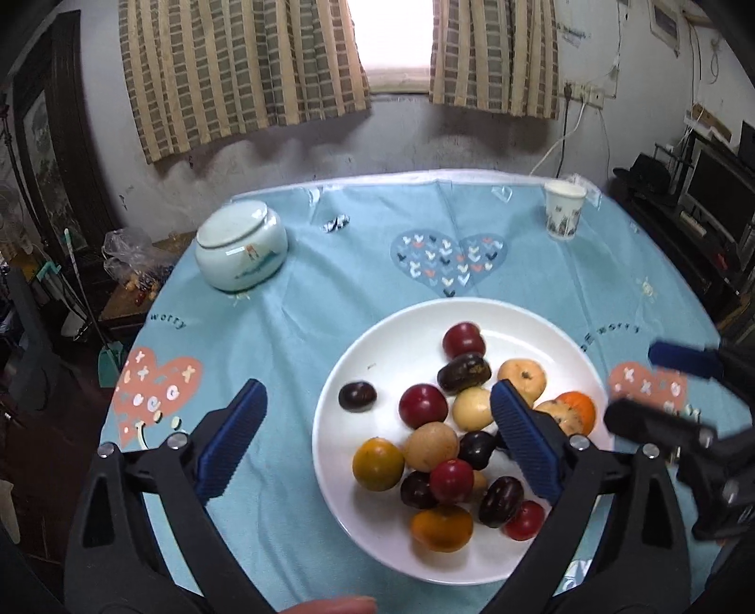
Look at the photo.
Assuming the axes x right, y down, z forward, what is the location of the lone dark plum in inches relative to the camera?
(-0.6, 3.1, 8.9)
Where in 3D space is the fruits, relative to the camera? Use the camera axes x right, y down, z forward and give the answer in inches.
(1.8, 3.8, 7.0)
